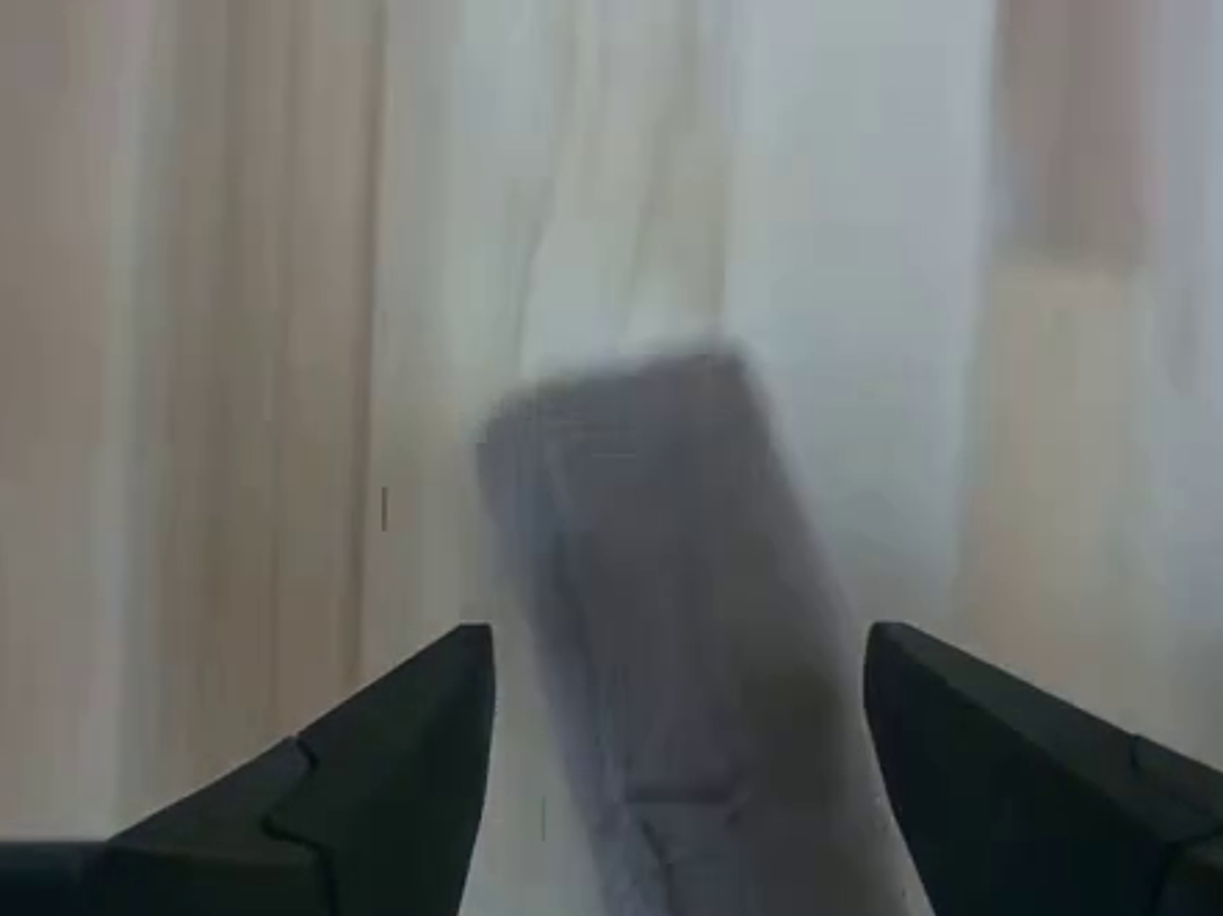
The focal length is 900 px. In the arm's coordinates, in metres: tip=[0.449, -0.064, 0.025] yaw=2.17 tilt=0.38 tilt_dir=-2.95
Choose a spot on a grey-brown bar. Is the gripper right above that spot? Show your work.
Grey-brown bar: pixel (635, 527)
Going straight down, the gripper lands at: (638, 628)
Gap right in the picture ≈ 0.000 m
Gap up in the picture ≈ 0.014 m
Picture right, in the arm's axes = (cos(yaw), sin(yaw)) = (cos(2.17), sin(2.17)) = (-0.564, 0.826)
Picture up, in the arm's axes = (-sin(yaw), cos(yaw)) = (-0.826, -0.564)
Move = gap right × picture right + gap up × picture up = 0.000 × (-0.564, 0.826) + 0.014 × (-0.826, -0.564) = (-0.012, -0.008) m
Target = tip + move = (0.449, -0.064) + (-0.012, -0.008) = (0.437, -0.072) m
Length of the move = √((-0.012)² + (-0.008)²) = 0.014 m
Lined up (within 0.02 m)? 0.014 < 0.02, so yes
